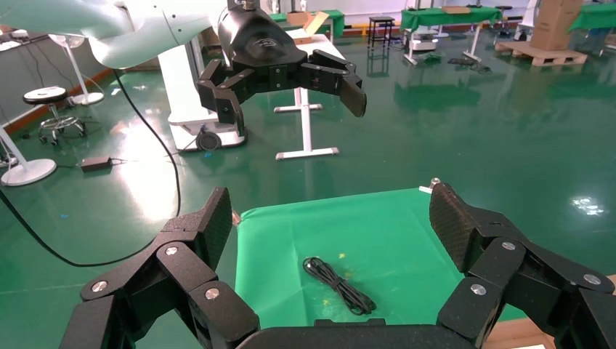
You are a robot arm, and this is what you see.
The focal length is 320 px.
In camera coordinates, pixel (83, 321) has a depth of 7 cm.
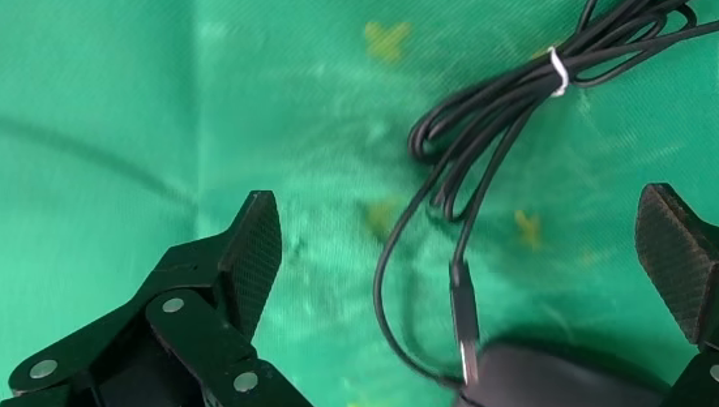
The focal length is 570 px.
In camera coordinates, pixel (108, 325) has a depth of 10 cm.
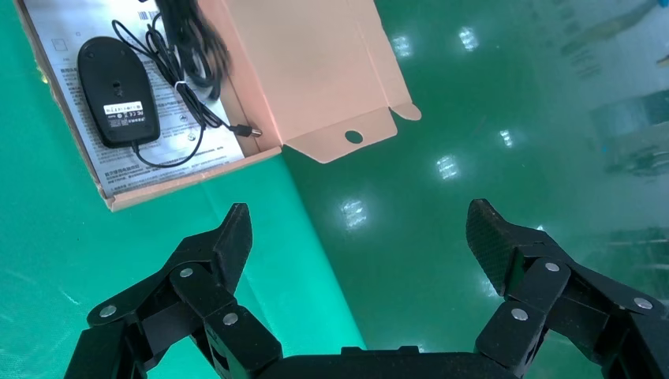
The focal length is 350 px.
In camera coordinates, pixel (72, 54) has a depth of 34 cm.
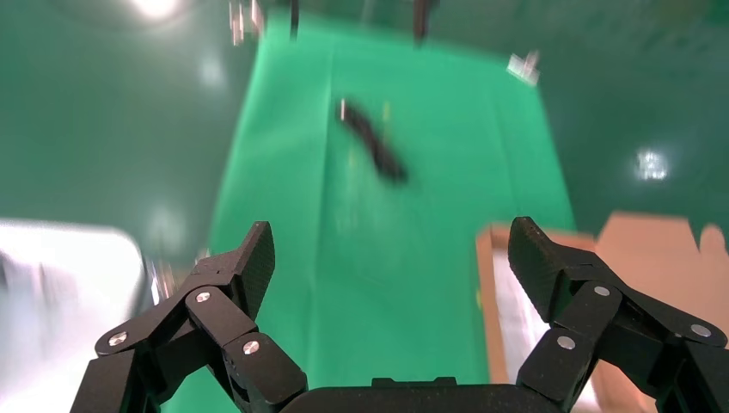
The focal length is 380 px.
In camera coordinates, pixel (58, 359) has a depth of 41 cm.
